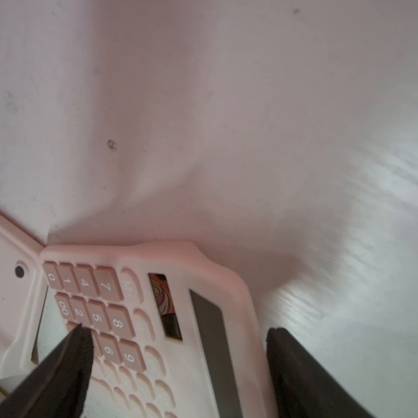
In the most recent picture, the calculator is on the left.
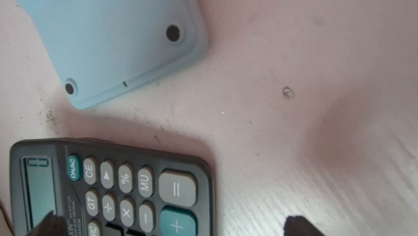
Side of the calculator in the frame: left.
